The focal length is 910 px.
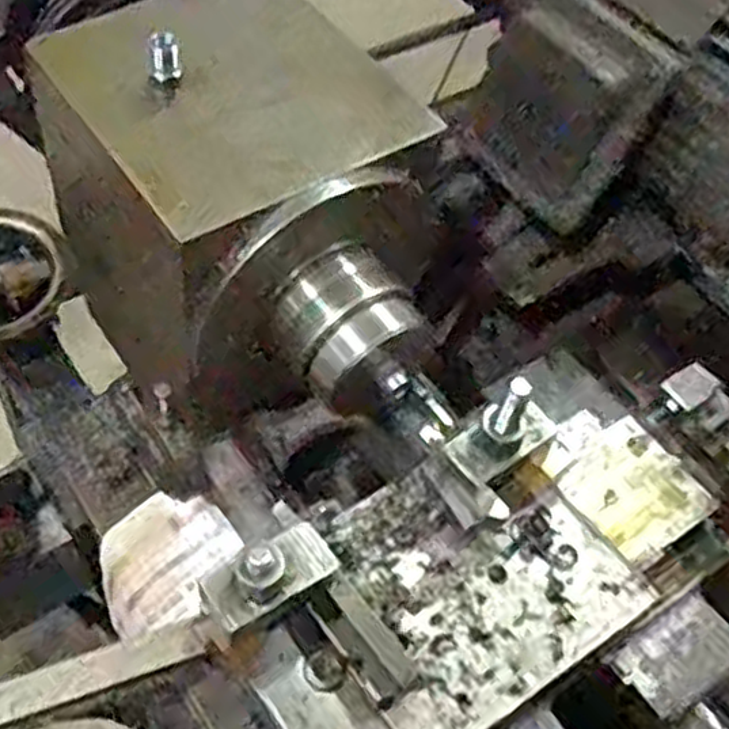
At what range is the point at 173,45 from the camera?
1.431ft

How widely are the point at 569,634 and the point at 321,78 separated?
29.3cm

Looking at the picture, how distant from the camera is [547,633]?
41.8cm

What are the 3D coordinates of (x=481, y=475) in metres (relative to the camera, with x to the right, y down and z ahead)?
(0.051, 0.050, 0.420)

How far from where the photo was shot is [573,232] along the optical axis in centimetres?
64.4

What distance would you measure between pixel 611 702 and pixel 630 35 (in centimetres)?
38.8

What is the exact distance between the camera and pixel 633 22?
0.591 meters

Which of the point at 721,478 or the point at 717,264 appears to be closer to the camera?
the point at 721,478

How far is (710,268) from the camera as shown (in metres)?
0.616

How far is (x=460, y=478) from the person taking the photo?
436 mm

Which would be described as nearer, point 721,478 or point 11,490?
point 721,478

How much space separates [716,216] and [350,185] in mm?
292

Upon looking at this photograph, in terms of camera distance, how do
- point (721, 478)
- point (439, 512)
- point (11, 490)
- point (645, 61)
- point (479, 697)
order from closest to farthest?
point (479, 697) → point (439, 512) → point (721, 478) → point (645, 61) → point (11, 490)

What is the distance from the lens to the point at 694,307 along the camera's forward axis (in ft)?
2.051

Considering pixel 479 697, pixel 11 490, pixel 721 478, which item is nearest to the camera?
pixel 479 697

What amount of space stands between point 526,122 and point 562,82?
0.111ft

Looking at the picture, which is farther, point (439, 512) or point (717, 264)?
point (717, 264)

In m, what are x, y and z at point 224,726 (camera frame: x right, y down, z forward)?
(-0.064, 0.164, 0.412)

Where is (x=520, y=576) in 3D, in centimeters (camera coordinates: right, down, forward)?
(7.0, 9.7, 43.2)

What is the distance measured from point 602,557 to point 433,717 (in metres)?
0.113

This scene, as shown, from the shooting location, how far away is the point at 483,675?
0.402 meters

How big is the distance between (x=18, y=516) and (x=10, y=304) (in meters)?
0.164

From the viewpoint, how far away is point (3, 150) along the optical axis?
1.745 meters
